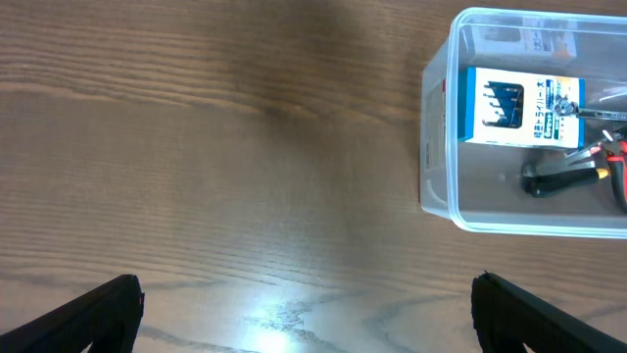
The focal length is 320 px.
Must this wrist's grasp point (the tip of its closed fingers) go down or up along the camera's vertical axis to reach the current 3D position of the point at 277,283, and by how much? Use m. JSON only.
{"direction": "down", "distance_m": 0.078}

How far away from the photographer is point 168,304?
1.064 ft

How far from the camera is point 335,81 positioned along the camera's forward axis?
0.352 m

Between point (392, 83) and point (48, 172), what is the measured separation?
378 mm

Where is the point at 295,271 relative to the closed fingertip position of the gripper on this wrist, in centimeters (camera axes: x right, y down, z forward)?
(-2.0, 6.5, 23.9)

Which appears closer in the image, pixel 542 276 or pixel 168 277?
pixel 168 277

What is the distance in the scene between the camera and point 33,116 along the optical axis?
0.330m

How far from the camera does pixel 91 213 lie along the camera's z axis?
326mm

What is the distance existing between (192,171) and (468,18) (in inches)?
11.66

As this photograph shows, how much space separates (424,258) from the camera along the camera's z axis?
1.127 feet

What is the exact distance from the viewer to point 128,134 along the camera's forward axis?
1.098 ft

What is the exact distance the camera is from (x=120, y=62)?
34.0 cm

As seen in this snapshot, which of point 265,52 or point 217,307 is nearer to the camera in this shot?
point 217,307

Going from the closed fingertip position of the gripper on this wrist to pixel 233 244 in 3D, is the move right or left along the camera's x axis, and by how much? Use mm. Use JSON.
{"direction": "left", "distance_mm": 85}

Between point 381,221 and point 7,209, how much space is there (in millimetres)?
387

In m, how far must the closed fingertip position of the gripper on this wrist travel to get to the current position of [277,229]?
0.245

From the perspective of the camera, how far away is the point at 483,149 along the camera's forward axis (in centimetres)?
35.7

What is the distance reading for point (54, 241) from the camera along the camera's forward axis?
322 mm

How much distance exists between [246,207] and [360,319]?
0.168m

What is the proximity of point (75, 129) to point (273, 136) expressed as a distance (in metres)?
0.208

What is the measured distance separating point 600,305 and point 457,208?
258 millimetres

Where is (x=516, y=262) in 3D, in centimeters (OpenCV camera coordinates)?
(22.3, 9.4, 34.9)

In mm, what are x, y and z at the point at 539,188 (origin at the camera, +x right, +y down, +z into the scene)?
(242, 12, 341)

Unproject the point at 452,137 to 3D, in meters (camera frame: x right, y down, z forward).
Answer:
(0.110, -0.032, 0.255)
